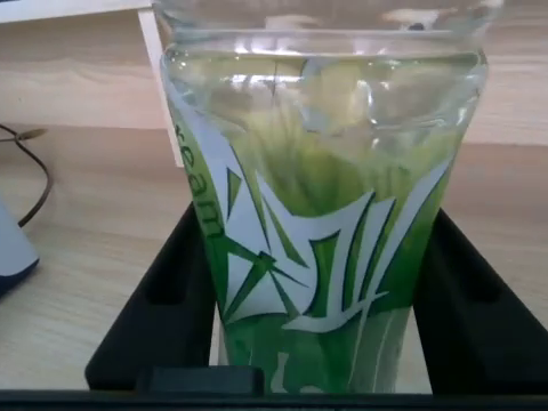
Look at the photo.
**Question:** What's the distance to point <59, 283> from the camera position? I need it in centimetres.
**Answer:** approx. 24 centimetres

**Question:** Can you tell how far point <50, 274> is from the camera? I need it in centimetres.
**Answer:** approx. 25 centimetres

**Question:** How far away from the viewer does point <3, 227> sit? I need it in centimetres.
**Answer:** approx. 25 centimetres

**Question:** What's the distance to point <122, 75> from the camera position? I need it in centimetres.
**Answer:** approx. 47 centimetres

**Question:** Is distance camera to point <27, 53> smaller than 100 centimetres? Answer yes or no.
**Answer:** yes

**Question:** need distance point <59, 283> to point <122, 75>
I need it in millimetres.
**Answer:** approx. 317 millimetres

